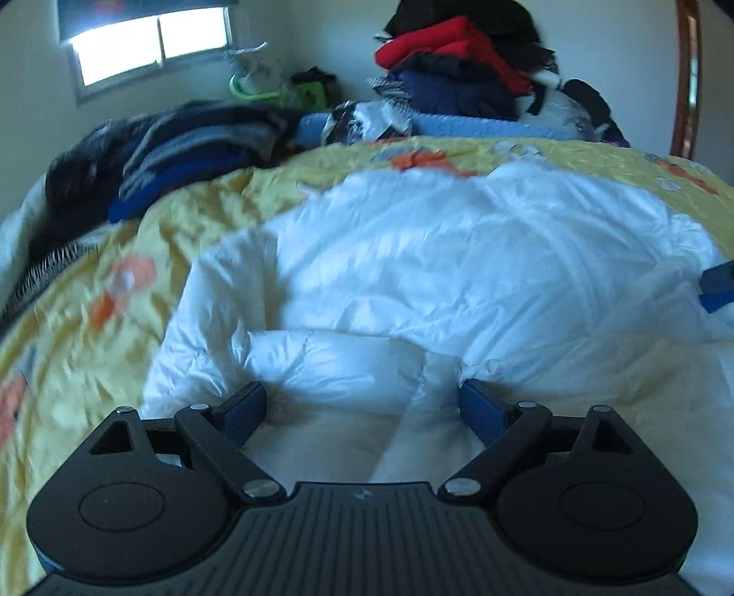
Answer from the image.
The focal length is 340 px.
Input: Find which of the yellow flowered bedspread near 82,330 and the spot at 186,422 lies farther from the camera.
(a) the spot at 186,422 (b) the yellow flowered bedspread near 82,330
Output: (b)
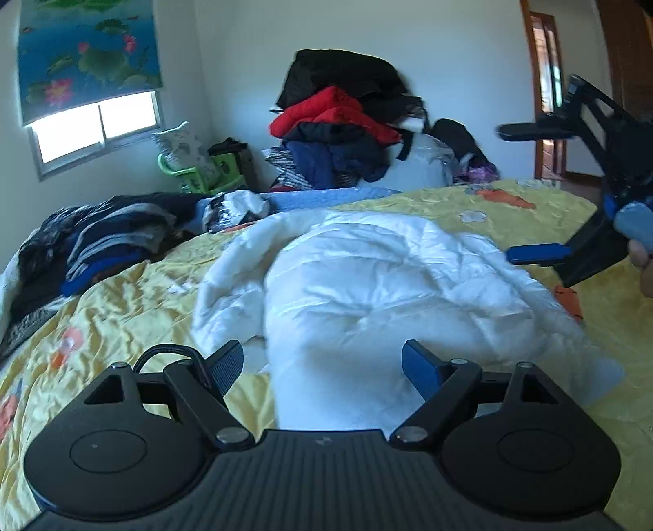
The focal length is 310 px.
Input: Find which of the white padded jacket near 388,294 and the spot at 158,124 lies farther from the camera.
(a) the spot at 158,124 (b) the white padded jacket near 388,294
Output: (a)
